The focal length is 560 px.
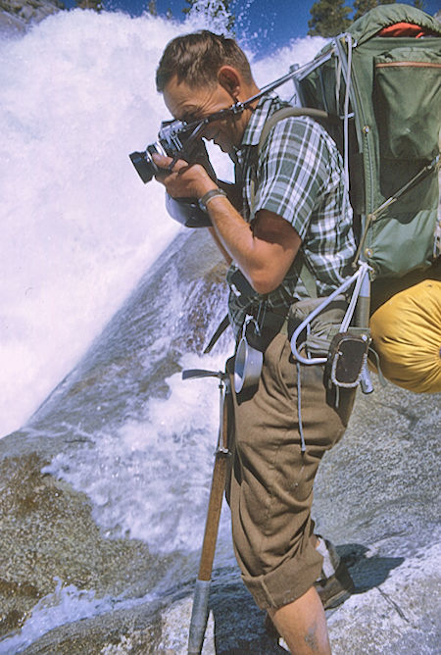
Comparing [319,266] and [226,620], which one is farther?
[226,620]

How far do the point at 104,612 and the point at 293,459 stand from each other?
1572mm

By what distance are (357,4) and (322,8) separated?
213 cm

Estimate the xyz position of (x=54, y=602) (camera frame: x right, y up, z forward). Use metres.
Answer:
(-0.87, -1.44, 2.91)

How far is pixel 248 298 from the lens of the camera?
1743mm

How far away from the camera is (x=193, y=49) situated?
161 cm

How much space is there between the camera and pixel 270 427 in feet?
5.45

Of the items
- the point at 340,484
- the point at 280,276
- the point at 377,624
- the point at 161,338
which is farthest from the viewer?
the point at 161,338

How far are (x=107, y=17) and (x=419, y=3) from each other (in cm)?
1073

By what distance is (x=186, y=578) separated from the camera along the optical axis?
2.90 metres

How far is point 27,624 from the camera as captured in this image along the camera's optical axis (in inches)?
109

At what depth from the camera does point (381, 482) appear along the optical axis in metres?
3.17

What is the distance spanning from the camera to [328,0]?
26.5m

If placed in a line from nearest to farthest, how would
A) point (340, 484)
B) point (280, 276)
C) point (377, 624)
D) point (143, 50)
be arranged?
point (280, 276), point (377, 624), point (340, 484), point (143, 50)

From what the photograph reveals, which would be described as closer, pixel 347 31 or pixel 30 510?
pixel 347 31

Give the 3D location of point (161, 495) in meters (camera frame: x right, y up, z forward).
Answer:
(-0.40, -1.13, 3.74)

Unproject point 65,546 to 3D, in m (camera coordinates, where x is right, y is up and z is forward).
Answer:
(-0.91, -1.28, 3.25)

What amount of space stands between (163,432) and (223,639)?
230 cm

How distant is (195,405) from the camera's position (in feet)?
15.2

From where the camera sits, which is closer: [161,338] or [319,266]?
[319,266]

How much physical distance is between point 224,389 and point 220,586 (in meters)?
1.11

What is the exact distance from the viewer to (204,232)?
740cm

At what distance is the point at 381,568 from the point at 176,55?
2062 millimetres
